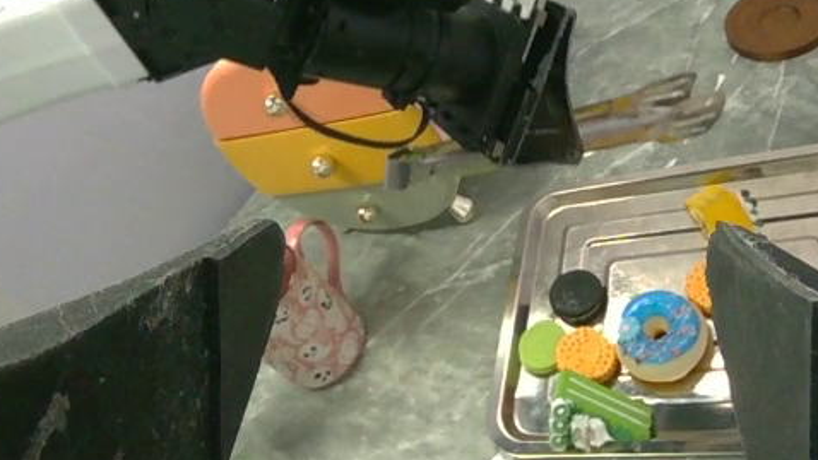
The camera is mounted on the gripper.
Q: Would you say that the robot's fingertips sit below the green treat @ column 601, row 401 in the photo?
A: no
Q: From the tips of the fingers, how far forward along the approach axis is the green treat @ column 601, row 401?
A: 12.2 cm
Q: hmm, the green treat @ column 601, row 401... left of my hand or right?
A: right
